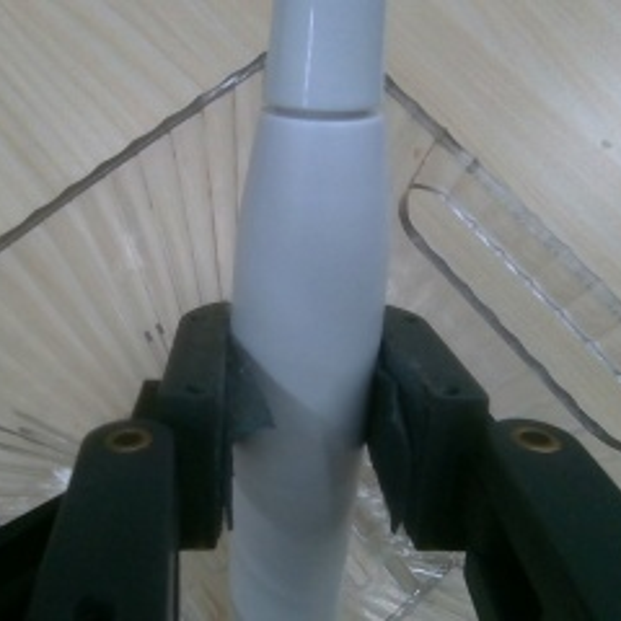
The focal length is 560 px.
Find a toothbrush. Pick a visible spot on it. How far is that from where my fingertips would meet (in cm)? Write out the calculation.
Where the fingertips would meet: at (289, 342), depth ≈ 11.2 cm
Toothbrush: at (309, 301), depth ≈ 8.3 cm
Ahead = object depth − fingertip depth = 8.3 − 11.2 = -2.9 cm
Right of the fingertips ≈ 0.1 cm
Down from the fingertips ≈ -0.8 cm
Total distance = √(ahead² + right² + down²) = √((-2.9)² + 0.1² + (-0.8)²) = 3.0 cm
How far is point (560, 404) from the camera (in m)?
0.188
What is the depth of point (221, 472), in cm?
7.7
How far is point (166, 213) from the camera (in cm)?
20.8
